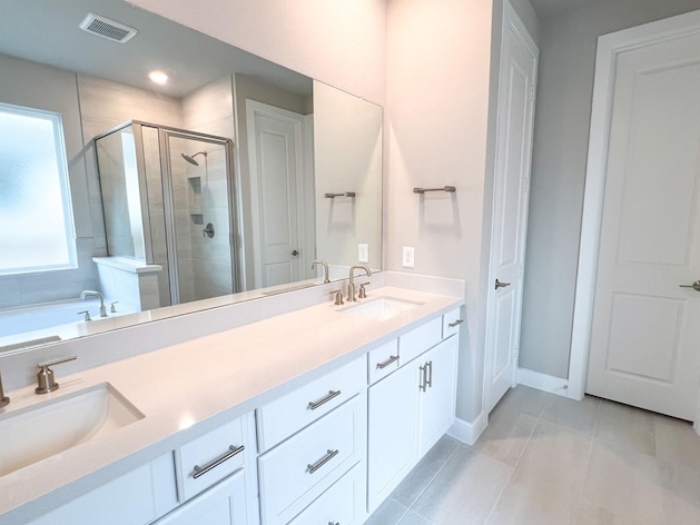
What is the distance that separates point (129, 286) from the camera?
117cm

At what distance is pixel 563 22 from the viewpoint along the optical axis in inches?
89.6

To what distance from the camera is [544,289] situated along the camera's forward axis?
2527mm

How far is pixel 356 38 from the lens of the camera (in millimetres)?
1870

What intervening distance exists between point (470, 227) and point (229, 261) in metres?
1.24

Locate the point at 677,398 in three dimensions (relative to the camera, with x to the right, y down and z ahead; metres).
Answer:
(2.08, 0.87, 2.17)

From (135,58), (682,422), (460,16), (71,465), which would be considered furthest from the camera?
(682,422)

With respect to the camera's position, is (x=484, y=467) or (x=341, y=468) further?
(x=484, y=467)

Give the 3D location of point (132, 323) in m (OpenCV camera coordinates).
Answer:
(-0.72, 0.20, 1.14)

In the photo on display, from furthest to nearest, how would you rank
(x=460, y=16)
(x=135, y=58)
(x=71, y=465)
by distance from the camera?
(x=460, y=16) > (x=135, y=58) > (x=71, y=465)

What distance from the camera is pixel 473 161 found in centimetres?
180

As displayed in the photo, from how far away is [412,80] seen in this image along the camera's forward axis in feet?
6.50

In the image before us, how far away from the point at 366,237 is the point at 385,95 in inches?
34.6

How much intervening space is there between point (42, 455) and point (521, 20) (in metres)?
2.84

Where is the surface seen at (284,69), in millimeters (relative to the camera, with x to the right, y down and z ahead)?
(-299, -880, 1567)

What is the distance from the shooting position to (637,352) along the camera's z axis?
7.45 ft

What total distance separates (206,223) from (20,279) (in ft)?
1.88

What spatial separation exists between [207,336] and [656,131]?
108 inches

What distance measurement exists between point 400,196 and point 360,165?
312mm

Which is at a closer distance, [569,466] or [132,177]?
[132,177]

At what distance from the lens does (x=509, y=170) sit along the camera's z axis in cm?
208

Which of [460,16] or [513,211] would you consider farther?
[513,211]

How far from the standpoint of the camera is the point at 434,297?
1.93m
